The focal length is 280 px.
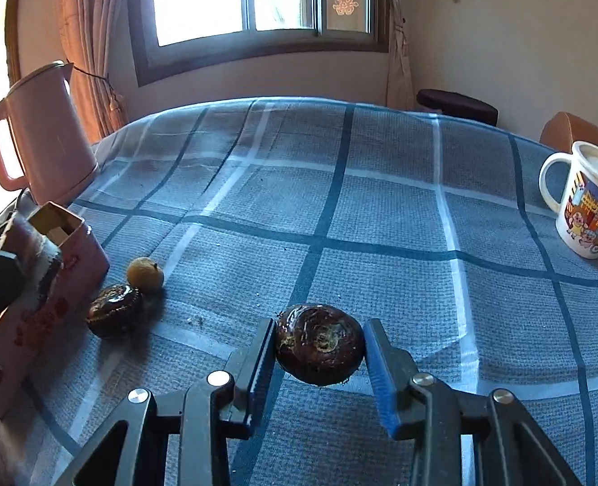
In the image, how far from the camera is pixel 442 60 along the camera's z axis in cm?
166.2

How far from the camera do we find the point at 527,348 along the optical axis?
0.12 meters

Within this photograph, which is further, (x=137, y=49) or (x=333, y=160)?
(x=137, y=49)

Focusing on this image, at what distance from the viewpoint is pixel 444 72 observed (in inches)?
67.45

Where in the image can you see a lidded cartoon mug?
(593, 205)

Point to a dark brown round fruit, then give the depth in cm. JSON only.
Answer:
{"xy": [320, 345], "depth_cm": 10.3}

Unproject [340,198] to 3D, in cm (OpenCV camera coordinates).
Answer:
(3.7, -4.0, 24.7)

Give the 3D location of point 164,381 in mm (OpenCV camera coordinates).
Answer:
(-76, 76, 126)

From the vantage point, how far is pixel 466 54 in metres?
1.48

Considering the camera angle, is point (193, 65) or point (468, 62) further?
point (468, 62)

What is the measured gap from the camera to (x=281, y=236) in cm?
21.4

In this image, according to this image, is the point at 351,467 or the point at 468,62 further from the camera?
the point at 468,62

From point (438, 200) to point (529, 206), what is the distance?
0.12m

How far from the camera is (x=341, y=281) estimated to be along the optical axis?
0.18m

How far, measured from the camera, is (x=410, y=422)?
59 mm

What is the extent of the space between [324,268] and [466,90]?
2340 millimetres

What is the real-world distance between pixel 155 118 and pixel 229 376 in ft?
1.44

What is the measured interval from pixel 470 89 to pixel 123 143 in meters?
2.33

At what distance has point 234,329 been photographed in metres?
0.15

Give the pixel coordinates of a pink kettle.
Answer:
(45, 137)
